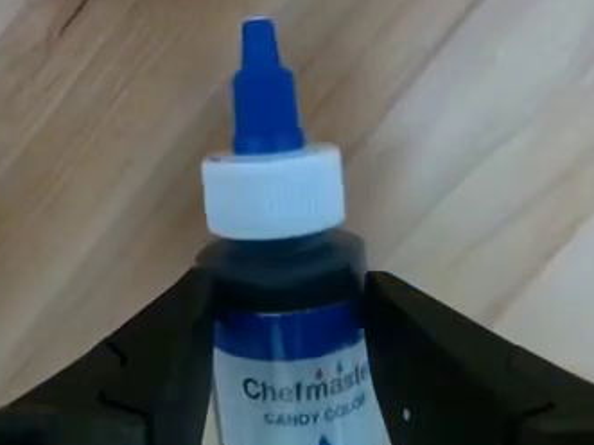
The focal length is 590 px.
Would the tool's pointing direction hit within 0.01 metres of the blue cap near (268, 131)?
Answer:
Nope
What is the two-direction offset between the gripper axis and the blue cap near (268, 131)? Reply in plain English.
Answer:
Aligning the claw with the blue cap near (268, 131) in the tool frame takes 0.005 metres left and 0.029 metres up.
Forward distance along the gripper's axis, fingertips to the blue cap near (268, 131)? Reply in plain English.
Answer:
0.007 metres from the fingertips.
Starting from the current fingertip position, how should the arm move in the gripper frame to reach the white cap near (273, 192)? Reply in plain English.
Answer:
About 0.004 metres left, 0.021 metres up and 0.001 metres back.
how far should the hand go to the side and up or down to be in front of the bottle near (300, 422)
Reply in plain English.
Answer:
0.001 metres right and 0.016 metres down.
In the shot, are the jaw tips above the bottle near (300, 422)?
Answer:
Yep.
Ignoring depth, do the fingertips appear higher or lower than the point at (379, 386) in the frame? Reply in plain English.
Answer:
The fingertips are higher in the frame.
